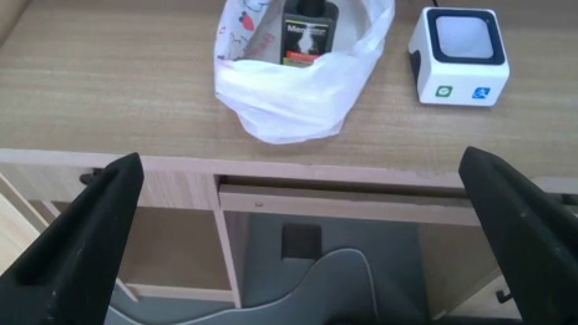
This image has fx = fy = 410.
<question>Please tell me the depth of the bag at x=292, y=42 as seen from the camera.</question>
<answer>about 48.8 cm</answer>
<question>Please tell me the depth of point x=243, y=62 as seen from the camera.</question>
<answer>about 41.2 cm</answer>
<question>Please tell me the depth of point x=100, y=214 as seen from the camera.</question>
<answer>about 9.8 cm</answer>
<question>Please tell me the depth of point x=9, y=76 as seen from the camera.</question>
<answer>about 51.7 cm</answer>
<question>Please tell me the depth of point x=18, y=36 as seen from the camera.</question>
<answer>about 56.4 cm</answer>
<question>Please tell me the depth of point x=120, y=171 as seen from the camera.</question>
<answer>about 11.4 cm</answer>
